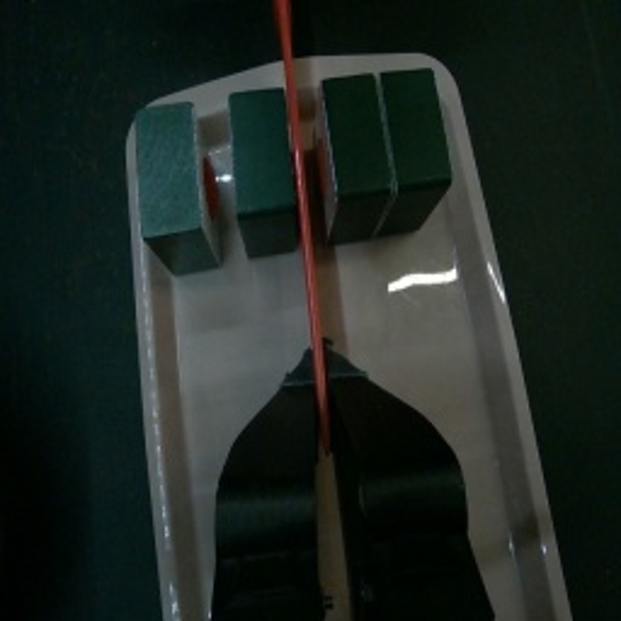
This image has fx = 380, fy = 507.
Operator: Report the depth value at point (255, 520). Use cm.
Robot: 7.1 cm.
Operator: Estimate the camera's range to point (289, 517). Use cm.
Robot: 7.1 cm.
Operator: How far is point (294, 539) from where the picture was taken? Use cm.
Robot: 7.1 cm.
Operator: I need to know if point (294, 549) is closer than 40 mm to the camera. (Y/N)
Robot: N.
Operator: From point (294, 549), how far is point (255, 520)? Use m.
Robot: 0.008 m.
